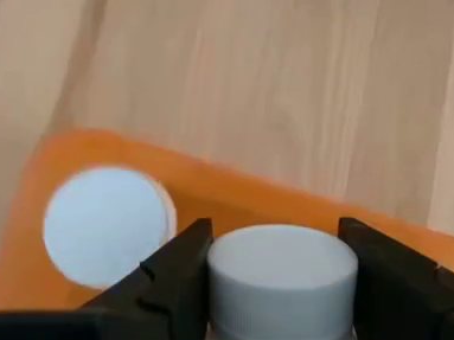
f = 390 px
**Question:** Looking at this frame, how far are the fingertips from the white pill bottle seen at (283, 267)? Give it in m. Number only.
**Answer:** 0.027

